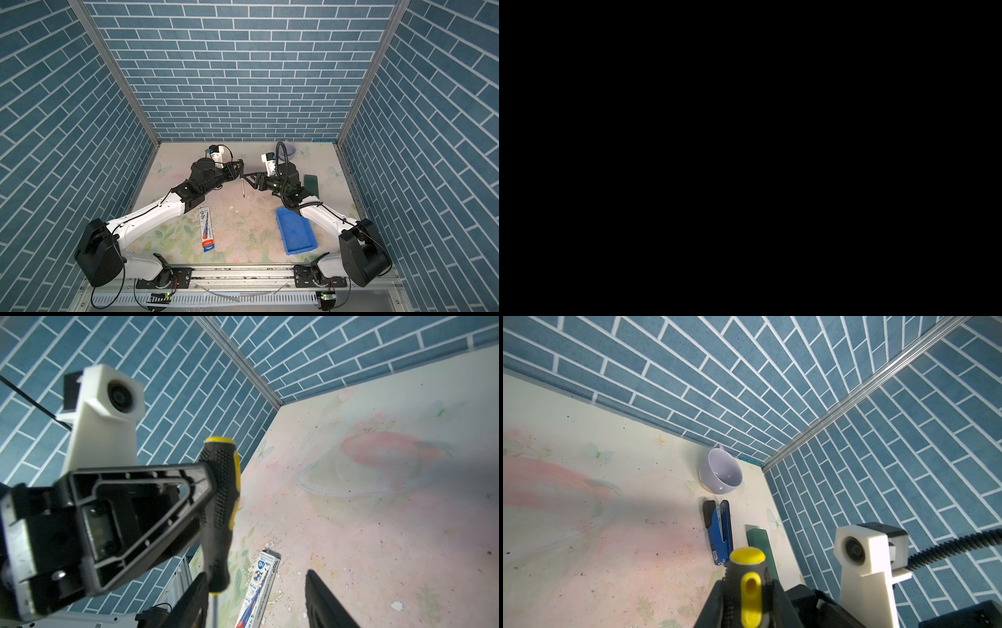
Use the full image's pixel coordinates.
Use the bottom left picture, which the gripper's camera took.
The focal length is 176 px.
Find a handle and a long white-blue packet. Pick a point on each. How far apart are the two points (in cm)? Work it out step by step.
Handle: pixel (221, 491), depth ≈ 9.0 cm
Long white-blue packet: pixel (259, 583), depth ≈ 36.2 cm
Gap in the image plane ≈ 19.8 cm
Depth gap = 36.2 - 9.0 = 27.2 cm
Total distance = √(gap in the image plane² + depth gap²) = √(19.8² + 27.2²) = 33.6 cm
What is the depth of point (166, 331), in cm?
57.4
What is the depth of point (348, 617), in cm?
6.4
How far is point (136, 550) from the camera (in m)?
0.093
